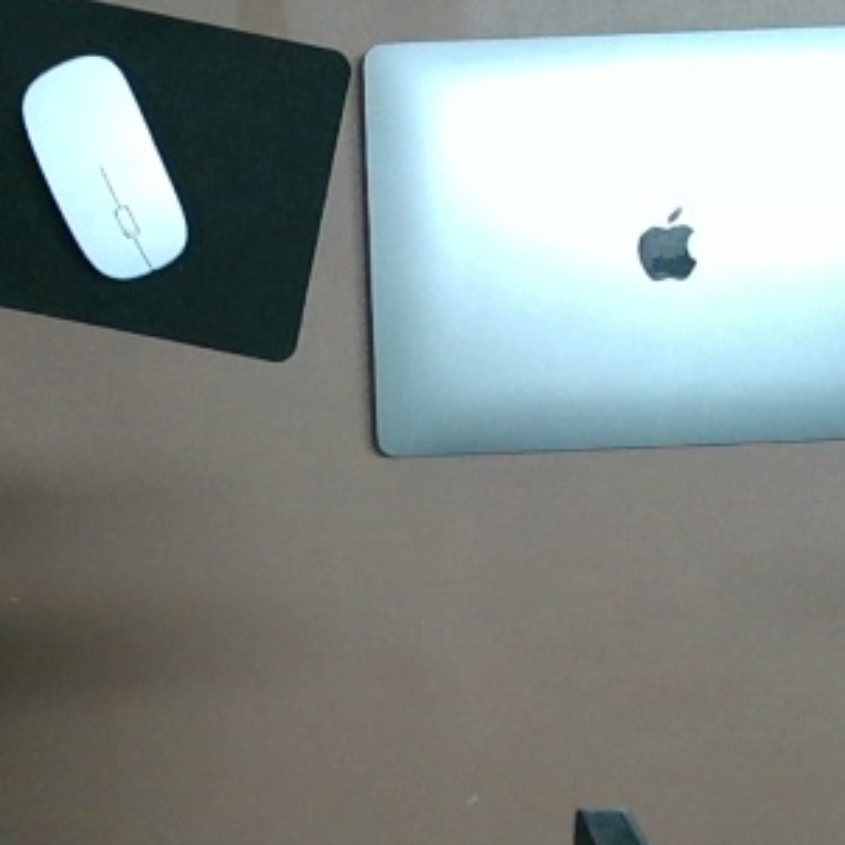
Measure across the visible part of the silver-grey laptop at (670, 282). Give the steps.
Physical size: about 20.8 cm
Edge pixels: (661, 36), (676, 443)
Size in the image = sqrt((676 - 661)^2 + (443 - 36)^2) = 407 px
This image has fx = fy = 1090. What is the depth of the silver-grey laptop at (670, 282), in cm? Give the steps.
Distance from the camera = focal length * physical size / size in the image = 1090 * 20.8 / 407 = 55.7 cm
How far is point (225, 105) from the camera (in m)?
0.556
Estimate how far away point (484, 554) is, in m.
0.590
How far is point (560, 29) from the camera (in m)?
0.550
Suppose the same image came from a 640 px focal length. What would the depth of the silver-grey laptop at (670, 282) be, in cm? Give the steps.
Distance from the camera = focal length * physical size / size in the image = 640 * 20.8 / 407 = 32.7 cm
